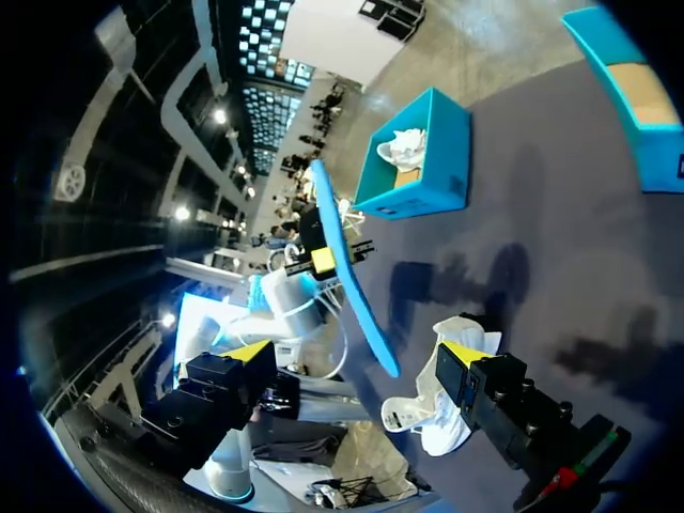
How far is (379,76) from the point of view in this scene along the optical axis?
406.9cm

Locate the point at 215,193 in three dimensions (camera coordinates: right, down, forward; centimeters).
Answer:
(-453.4, -220.4, 593.0)

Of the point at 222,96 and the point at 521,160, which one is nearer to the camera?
the point at 521,160

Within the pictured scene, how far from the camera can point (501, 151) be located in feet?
1.231

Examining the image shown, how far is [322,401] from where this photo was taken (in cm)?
145.7

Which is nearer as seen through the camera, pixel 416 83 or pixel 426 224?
pixel 426 224

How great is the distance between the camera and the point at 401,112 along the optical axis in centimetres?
55.6

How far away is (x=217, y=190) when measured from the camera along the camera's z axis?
19.523 feet

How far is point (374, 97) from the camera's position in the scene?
13.177 feet

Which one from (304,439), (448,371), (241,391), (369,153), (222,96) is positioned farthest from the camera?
(222,96)

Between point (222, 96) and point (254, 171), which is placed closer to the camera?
point (222, 96)

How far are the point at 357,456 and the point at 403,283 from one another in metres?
2.389

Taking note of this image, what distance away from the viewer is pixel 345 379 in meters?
0.827

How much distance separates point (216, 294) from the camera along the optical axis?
527.0 centimetres

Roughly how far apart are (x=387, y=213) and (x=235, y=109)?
7.670 metres

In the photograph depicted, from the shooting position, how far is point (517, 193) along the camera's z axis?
338 mm

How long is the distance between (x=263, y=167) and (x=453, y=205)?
24.567 ft

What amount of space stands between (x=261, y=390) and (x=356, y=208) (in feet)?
2.261

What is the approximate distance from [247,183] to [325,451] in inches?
285.78

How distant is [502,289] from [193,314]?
2.047 metres

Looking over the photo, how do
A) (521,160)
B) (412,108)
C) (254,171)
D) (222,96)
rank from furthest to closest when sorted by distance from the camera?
(254,171)
(222,96)
(412,108)
(521,160)

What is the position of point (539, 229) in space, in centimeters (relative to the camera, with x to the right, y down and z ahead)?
(31.2, -5.8, 29.0)

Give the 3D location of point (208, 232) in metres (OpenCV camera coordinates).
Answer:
(-4.583, -0.942, 5.838)
